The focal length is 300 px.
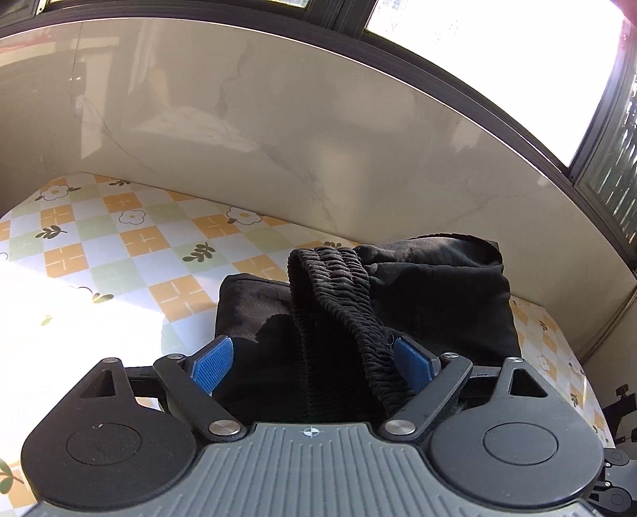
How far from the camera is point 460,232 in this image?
19.40 inches

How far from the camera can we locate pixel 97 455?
39 mm

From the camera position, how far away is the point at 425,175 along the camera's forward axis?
1.449 ft

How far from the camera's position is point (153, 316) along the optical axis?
26.0 centimetres

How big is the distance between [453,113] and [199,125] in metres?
0.384

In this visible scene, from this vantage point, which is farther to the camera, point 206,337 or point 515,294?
point 515,294

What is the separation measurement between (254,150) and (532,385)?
43.5 centimetres

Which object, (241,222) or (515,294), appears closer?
(241,222)

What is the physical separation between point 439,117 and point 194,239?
40.1 cm

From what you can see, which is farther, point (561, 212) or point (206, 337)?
point (561, 212)

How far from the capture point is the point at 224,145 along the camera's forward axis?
1.324ft

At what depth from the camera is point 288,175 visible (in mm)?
441

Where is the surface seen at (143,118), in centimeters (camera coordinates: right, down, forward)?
(-26.7, -23.1, 35.8)

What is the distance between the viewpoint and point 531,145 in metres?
0.466

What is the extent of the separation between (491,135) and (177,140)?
1.651 feet

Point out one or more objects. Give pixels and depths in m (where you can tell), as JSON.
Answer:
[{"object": "gathered waistband", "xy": [339, 302]}, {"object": "glossy wall panel", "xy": [279, 131], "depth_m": 0.395}]

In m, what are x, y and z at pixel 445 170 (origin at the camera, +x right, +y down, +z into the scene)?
(0.213, -0.159, 0.435)

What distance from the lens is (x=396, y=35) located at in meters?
0.435
